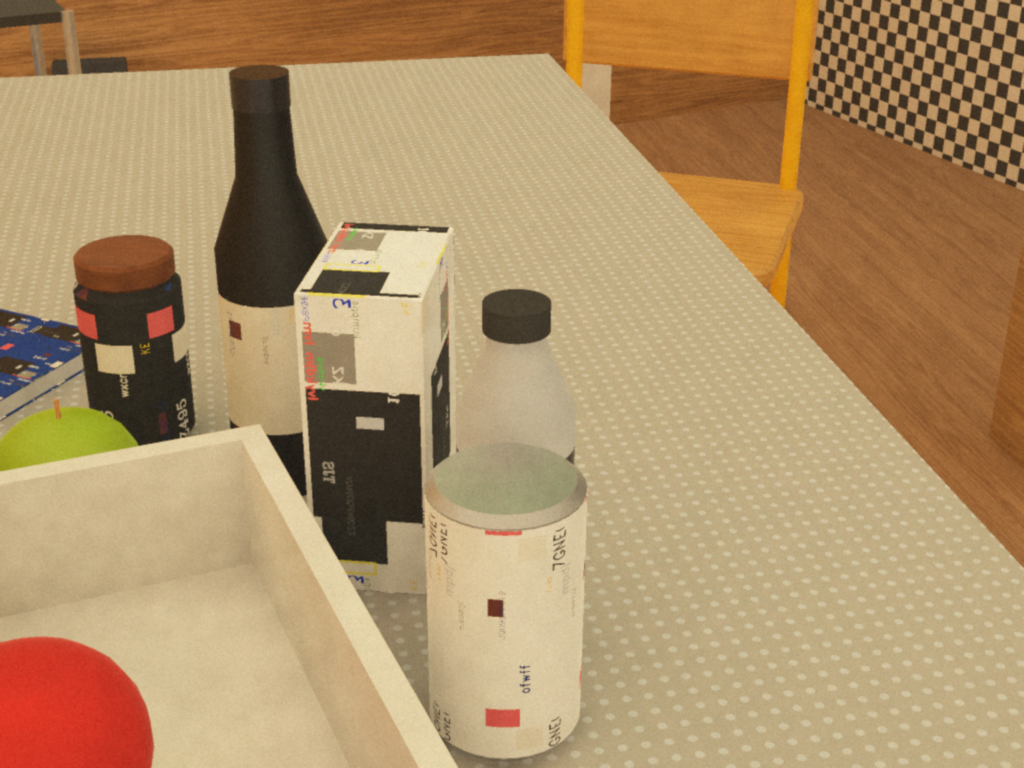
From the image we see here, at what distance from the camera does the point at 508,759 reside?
0.613 metres

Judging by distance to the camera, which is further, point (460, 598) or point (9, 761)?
point (460, 598)

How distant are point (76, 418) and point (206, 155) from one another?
2.184 ft

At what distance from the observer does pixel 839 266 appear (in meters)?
3.389

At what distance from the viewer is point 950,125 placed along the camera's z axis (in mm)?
4071

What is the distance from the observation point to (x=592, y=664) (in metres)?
0.678

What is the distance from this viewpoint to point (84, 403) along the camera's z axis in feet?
2.986

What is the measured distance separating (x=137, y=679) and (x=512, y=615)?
0.633ft

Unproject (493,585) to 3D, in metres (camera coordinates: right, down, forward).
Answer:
(-0.007, 0.079, 0.574)

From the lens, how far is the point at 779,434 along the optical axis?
0.879m

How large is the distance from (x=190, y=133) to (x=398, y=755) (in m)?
1.009

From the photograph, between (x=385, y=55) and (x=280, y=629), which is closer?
(x=280, y=629)

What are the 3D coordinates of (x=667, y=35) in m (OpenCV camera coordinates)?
(0.259, -0.579, 2.426)

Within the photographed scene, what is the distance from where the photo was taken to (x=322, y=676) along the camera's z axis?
2.068ft

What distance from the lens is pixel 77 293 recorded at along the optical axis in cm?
81.6

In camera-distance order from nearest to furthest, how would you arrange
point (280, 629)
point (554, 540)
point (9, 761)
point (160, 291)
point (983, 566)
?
point (9, 761), point (554, 540), point (280, 629), point (983, 566), point (160, 291)

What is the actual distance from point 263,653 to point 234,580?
0.064 m
